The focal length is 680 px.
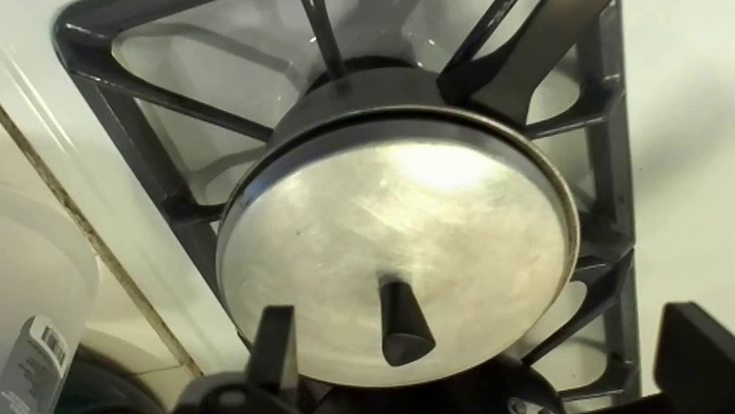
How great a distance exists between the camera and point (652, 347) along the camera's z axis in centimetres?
47.9

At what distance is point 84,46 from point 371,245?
169 mm

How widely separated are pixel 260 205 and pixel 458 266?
8.6 cm

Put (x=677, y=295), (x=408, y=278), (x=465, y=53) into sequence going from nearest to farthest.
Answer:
(x=408, y=278), (x=465, y=53), (x=677, y=295)

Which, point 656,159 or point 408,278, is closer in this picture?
point 408,278

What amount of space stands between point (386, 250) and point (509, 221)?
5.1 centimetres

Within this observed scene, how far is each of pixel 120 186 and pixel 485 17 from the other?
0.723 ft

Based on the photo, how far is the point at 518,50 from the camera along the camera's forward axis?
254 millimetres

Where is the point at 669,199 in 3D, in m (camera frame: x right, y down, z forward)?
(0.175, -0.004, 0.397)

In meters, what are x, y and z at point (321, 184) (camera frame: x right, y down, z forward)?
(-0.018, -0.008, 0.259)

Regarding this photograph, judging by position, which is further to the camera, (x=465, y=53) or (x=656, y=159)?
(x=656, y=159)

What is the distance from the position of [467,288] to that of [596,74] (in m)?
0.13

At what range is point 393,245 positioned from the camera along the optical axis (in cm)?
27.6

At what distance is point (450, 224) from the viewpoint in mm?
271

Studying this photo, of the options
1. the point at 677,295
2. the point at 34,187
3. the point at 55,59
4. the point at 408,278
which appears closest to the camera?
the point at 408,278

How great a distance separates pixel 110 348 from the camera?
466 mm

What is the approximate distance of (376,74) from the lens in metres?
0.30

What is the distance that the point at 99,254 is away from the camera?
410 mm

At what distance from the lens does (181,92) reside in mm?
376

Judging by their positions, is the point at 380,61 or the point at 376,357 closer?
the point at 376,357

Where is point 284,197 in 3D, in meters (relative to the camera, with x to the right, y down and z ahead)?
(-0.033, -0.003, 0.263)

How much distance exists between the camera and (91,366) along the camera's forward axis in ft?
1.50

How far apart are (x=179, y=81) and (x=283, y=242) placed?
14.5 centimetres
